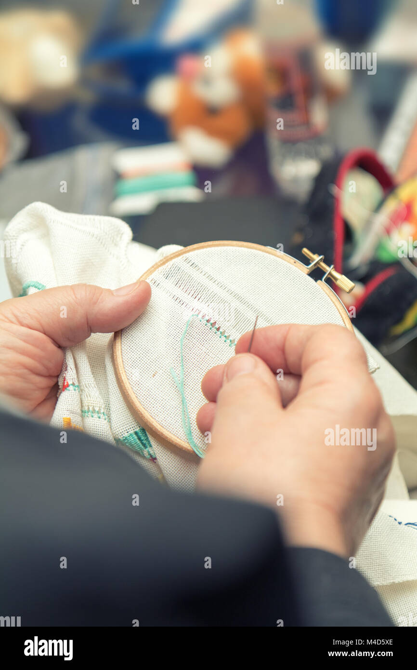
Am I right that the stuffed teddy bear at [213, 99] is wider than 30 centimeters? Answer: No
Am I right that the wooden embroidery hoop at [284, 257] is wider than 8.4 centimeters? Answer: Yes
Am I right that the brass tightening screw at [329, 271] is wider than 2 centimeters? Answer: No
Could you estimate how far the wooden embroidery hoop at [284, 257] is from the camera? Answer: The wooden embroidery hoop at [284, 257] sits 51.8 centimeters from the camera.
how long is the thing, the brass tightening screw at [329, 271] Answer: Measured along its longest side, the brass tightening screw at [329, 271] is about 4.0 centimeters.
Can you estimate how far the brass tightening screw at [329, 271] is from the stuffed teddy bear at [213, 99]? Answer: In the real scene, the stuffed teddy bear at [213, 99] and the brass tightening screw at [329, 271] are separated by 61.3 centimeters, point to point.
